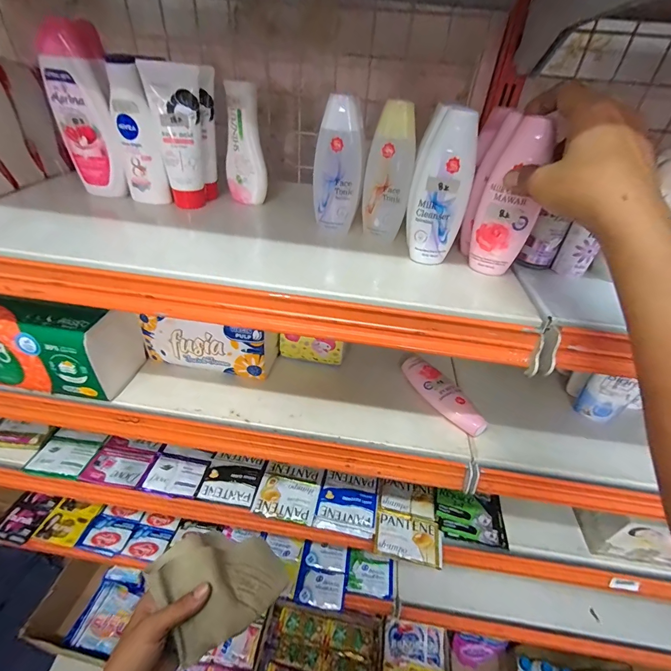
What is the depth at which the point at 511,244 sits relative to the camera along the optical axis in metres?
0.33

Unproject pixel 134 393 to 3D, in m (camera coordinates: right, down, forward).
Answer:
(-0.265, 0.077, 0.458)

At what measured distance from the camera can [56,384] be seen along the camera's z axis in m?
0.42

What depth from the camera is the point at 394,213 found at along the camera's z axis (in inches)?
14.88

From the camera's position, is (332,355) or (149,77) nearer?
(149,77)

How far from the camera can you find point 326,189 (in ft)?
1.23

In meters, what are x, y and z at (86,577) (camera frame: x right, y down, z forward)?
(-0.816, 0.791, 1.136)

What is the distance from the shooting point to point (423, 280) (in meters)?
0.40

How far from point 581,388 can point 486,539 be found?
10.46 inches

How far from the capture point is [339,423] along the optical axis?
1.436 feet

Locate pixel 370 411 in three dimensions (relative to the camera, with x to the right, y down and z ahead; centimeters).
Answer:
(4.6, 9.9, 45.4)

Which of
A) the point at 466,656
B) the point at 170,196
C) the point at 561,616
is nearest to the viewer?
the point at 170,196

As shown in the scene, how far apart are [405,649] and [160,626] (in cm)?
101.9

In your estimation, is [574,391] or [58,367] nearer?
[58,367]

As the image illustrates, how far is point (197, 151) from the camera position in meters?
0.42

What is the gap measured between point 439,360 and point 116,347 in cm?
46.1

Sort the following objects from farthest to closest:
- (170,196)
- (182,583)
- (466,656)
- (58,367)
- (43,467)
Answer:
(466,656) > (43,467) > (170,196) > (58,367) > (182,583)

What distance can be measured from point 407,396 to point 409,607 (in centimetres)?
53.3

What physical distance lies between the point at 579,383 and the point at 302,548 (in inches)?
25.31

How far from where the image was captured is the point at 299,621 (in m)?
1.01

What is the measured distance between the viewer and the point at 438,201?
324 millimetres

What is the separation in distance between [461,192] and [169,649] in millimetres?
510

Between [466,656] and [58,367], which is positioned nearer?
[58,367]
